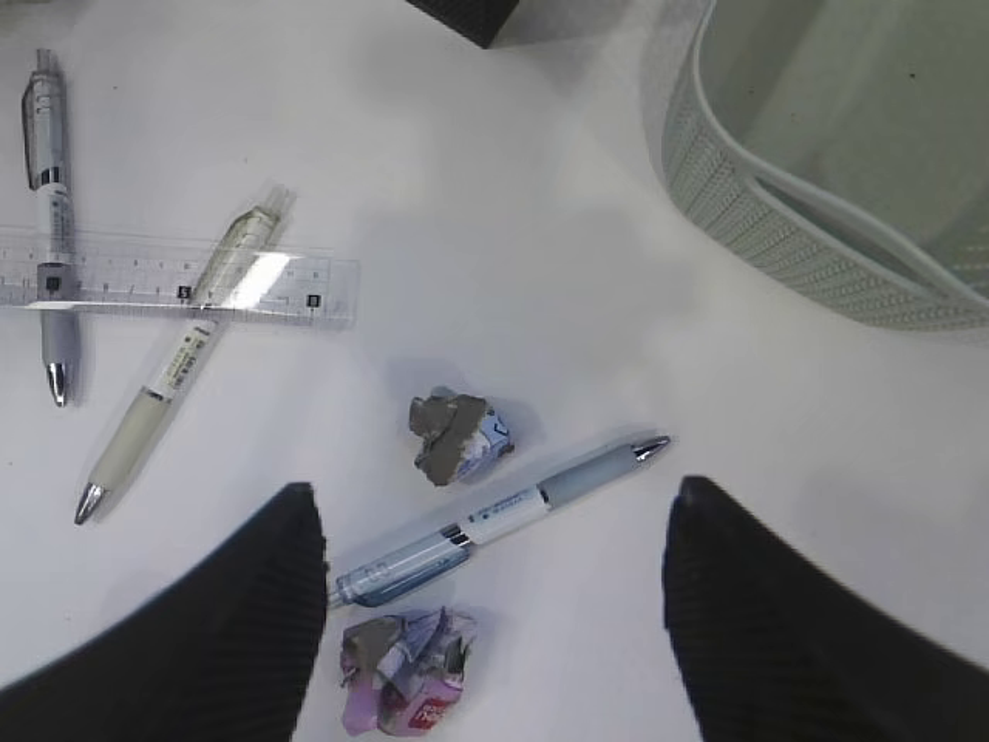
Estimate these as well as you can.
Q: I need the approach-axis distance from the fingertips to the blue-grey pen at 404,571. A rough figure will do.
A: The forward offset of the blue-grey pen at 404,571 from the gripper's fingertips along the approach axis is 0.12 metres.
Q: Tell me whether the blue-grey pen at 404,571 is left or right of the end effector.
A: To bring the tool in line with the blue-grey pen at 404,571, nudge it left.
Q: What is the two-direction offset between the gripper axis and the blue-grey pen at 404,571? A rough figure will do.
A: Aligning the claw with the blue-grey pen at 404,571 in the gripper frame takes 0.03 metres to the left and 0.12 metres down.
